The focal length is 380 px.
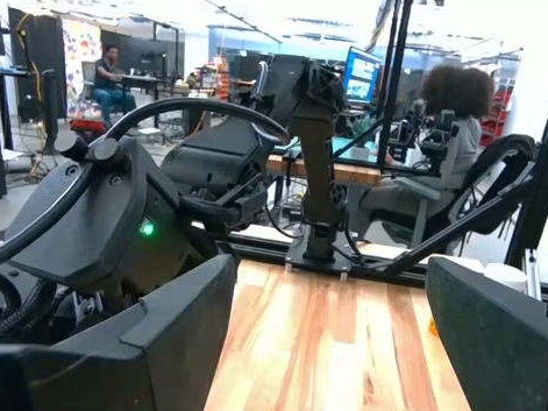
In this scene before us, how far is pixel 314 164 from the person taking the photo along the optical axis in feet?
1.967

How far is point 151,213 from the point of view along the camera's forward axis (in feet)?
0.725

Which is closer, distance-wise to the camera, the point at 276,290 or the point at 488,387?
the point at 488,387

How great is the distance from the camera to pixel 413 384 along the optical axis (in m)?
0.468

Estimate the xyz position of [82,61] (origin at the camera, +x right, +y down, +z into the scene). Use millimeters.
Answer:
(-2404, -1816, 4926)

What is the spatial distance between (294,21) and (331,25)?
0.449m

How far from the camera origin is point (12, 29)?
12.024 feet

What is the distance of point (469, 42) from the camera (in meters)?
4.047

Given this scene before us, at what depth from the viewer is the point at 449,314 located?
0.294 feet

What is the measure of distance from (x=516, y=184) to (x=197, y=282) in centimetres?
69.5

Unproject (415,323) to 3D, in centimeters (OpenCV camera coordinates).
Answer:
(23.3, 19.3, 59.7)

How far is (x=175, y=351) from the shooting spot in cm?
6.9

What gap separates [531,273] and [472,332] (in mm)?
680

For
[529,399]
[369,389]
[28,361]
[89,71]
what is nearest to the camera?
[28,361]

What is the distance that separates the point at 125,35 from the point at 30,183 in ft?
8.454

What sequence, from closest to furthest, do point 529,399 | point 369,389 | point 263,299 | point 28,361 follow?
point 28,361 → point 529,399 → point 369,389 → point 263,299

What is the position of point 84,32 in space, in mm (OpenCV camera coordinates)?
(-2380, -2187, 4935)

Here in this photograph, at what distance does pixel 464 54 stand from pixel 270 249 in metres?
4.384

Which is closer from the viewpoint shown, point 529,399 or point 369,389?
point 529,399

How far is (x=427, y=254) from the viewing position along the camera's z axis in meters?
0.693

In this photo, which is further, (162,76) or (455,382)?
(162,76)

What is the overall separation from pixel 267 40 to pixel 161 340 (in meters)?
5.230

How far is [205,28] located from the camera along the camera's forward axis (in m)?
4.974
